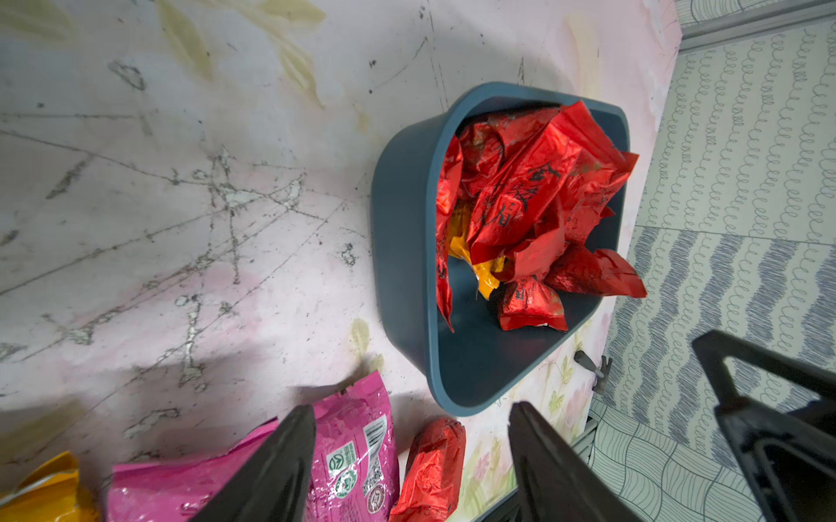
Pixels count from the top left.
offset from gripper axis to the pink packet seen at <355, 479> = left 33 mm, then down 96 mm
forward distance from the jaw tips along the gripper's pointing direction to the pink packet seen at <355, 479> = 33 mm
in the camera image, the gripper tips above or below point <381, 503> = above
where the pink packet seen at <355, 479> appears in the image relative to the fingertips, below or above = below
